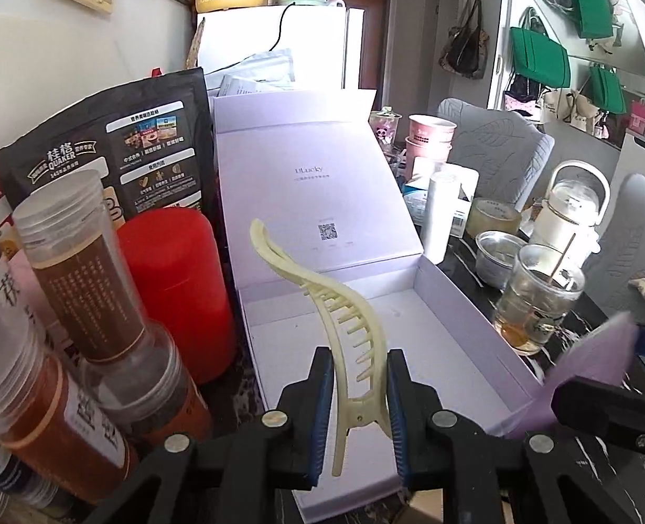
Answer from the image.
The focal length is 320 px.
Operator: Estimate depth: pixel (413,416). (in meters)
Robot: 0.078 meters
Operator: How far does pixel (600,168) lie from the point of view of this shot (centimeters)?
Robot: 146.3 centimeters
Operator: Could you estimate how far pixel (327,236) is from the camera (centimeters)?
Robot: 35.9 centimeters
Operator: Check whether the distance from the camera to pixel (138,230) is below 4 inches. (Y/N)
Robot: N
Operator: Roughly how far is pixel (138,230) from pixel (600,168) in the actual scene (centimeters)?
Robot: 239.3 centimeters
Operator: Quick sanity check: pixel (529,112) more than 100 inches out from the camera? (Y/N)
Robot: N
